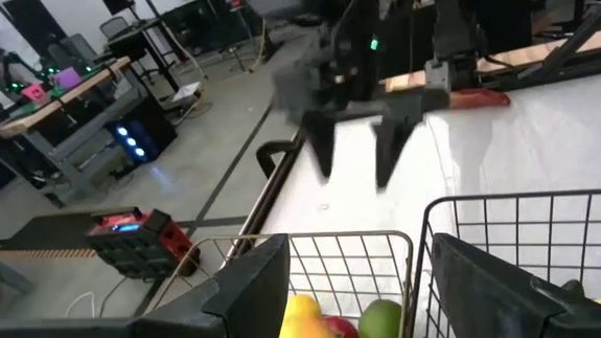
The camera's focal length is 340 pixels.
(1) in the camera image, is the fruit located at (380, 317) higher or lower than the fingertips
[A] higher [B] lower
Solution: [B] lower
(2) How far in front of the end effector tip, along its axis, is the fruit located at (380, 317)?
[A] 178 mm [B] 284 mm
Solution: [A] 178 mm
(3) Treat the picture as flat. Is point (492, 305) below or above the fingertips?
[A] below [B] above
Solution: [A] below
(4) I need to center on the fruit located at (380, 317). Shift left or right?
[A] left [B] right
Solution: [B] right
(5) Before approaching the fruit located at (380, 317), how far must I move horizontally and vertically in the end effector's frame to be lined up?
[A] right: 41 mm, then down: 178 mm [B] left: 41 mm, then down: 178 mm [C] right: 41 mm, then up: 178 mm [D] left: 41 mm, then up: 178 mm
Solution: [A] right: 41 mm, then down: 178 mm
